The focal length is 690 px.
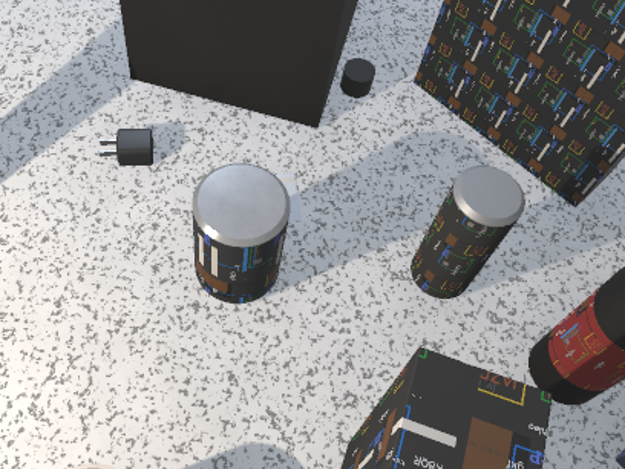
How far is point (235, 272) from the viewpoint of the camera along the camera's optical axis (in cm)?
53.4

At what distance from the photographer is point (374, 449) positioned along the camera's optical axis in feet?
1.291

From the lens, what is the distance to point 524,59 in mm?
623

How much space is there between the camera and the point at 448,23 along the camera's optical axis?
2.167 feet

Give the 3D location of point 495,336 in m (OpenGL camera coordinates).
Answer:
(0.156, -0.087, -0.608)

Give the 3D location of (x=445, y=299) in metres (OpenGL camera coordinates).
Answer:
(0.115, -0.057, -0.619)

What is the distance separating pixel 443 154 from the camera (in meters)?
0.700

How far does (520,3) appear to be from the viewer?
1.943 ft

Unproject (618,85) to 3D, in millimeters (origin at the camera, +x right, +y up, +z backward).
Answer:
(243, 119, -574)

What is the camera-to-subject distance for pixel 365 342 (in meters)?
0.589

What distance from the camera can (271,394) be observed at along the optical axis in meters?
0.556

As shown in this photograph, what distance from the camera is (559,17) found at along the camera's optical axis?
57.4cm
